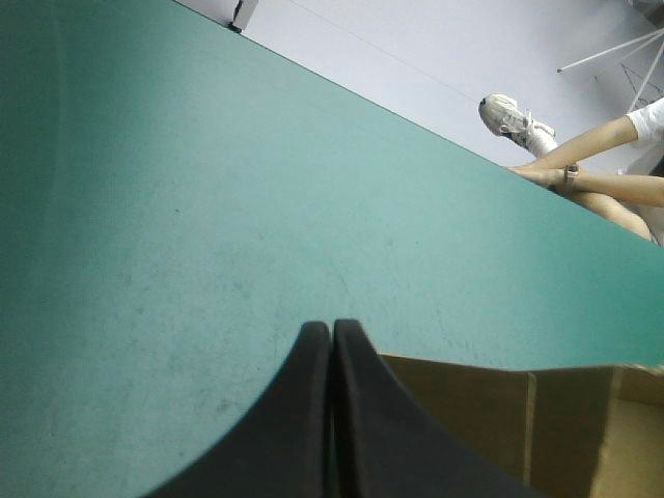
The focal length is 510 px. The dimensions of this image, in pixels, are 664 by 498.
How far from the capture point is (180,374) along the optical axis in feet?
1.054

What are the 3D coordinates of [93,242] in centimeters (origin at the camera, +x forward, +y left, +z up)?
(33.9, 15.4, -1.2)

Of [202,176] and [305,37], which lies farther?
[305,37]

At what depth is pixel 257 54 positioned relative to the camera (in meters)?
0.540

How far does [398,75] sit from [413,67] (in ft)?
0.472

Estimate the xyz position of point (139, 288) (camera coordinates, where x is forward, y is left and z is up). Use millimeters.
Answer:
(337, 123, -43)

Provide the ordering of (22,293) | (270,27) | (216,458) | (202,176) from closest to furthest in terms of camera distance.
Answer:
(216,458)
(22,293)
(202,176)
(270,27)

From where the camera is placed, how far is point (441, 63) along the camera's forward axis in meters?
2.649

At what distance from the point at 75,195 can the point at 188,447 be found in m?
0.181

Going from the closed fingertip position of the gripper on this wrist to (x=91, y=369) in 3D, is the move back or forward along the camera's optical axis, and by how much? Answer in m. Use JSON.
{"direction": "forward", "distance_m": 0.177}

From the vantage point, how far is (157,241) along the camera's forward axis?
1.189 feet

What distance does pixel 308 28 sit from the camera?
86.82 inches

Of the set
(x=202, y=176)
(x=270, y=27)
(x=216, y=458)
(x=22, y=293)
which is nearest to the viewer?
(x=216, y=458)

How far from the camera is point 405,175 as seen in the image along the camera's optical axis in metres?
0.558

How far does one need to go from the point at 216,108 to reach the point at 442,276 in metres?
0.265

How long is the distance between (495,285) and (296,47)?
1.777 m

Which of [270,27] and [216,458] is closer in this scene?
[216,458]

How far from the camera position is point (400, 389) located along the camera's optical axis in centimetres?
8.6

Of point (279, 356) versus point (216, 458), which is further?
point (279, 356)

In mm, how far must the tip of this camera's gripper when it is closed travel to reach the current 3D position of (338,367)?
25

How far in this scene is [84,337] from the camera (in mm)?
304

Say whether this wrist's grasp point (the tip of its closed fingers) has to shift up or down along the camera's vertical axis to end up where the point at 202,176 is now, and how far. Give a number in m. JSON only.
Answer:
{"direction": "up", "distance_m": 0.069}

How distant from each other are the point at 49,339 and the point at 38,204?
92 mm

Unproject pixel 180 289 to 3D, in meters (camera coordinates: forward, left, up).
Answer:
(0.351, 0.101, -0.046)

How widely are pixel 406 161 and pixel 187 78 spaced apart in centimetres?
24.8

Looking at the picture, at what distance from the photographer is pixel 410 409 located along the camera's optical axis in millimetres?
80

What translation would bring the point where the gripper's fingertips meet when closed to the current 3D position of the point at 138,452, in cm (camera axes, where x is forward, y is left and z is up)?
(16.7, 10.6, -9.6)
